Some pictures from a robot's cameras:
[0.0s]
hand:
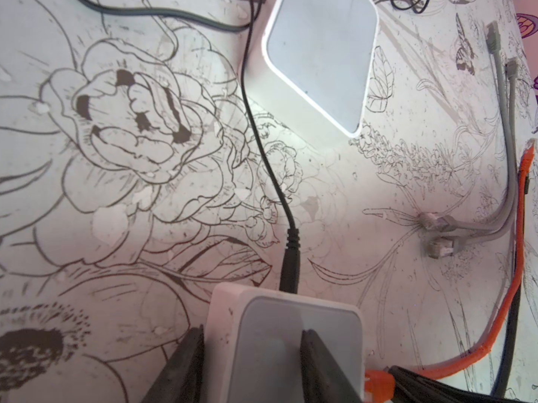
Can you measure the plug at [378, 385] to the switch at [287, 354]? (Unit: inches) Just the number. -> 2.9
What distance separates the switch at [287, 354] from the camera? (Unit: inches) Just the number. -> 3.5
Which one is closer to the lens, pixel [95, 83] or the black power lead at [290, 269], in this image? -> pixel [95, 83]
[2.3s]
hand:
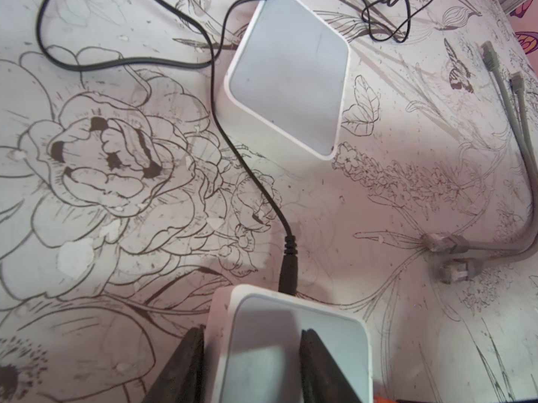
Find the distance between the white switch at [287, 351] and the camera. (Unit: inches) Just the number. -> 3.5
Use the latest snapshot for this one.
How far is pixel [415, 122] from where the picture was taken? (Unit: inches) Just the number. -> 9.6
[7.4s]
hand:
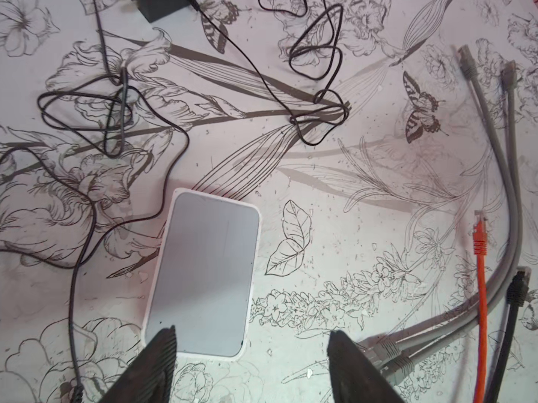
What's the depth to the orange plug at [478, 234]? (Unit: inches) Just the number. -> 10.7
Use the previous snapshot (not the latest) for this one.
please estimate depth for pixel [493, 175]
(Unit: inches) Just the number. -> 11.5
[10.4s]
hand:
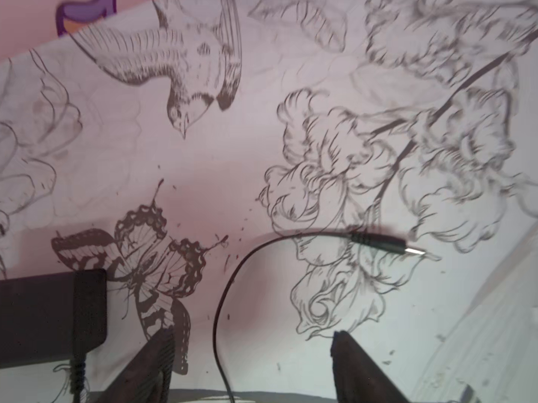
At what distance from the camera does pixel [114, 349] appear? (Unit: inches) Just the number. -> 4.8
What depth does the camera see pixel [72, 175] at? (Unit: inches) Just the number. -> 5.3
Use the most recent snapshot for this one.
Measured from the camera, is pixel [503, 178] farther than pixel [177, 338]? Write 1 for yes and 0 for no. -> 1
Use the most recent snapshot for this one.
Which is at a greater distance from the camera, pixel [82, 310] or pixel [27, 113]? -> pixel [27, 113]
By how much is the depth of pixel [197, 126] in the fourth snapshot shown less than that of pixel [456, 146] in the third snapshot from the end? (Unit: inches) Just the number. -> 4.8
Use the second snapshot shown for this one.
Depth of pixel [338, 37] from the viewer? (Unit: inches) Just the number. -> 7.0
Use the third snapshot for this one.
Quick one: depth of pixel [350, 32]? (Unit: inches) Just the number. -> 12.2
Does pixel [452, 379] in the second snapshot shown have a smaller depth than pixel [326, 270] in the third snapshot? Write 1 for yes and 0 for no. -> 1
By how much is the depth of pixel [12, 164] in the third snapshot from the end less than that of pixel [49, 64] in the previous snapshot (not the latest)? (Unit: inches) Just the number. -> 4.1
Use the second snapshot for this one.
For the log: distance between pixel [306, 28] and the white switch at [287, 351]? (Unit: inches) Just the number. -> 6.7
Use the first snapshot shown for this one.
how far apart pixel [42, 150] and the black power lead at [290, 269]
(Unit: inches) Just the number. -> 4.0
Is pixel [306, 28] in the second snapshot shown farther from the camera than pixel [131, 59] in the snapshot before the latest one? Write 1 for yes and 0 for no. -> 0
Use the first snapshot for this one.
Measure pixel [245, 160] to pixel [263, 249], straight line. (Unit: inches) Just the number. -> 1.6
